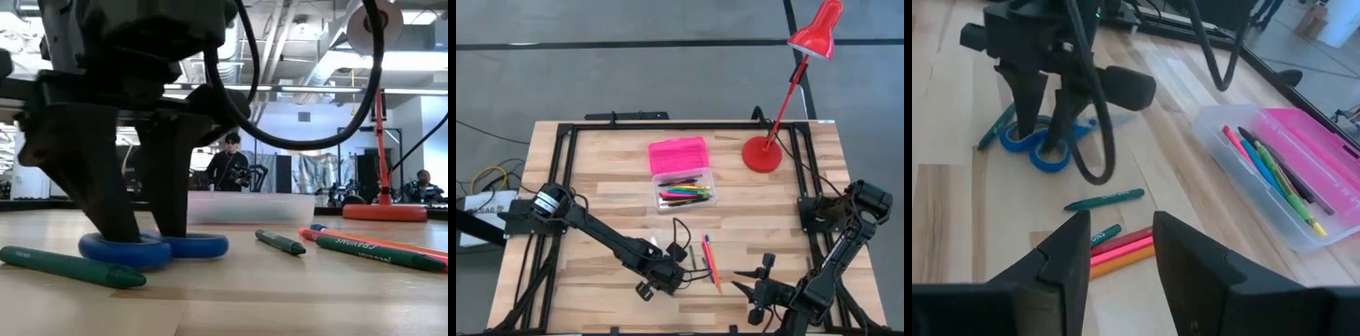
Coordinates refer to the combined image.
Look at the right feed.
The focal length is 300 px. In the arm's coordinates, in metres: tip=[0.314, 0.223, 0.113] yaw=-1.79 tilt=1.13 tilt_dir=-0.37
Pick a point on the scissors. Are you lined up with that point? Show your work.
Scissors: at (1039, 145)
Where the gripper would land if lowered straight down: (1050, 328)
Error right in the picture ~ -0.029 m
Error up in the picture ~ 0.168 m
Picture right, in the arm's axes = (cos(yaw), sin(yaw)) = (cos(-1.79), sin(-1.79)) = (-0.217, -0.976)
Picture up, in the arm's axes = (-sin(yaw), cos(yaw)) = (0.976, -0.217)
Move = error right * picture right + error up * picture up = -0.029 * (-0.217, -0.976) + 0.168 * (0.976, -0.217) = (0.170, -0.008) m
Target = tip + move = (0.314, 0.223) + (0.170, -0.008) = (0.484, 0.215) m
Length of the move = sqrt(0.170**2 + (-0.008)**2) = 0.170 m
Lined up (within 0.02 m)? 0.170 >= 0.02, so no
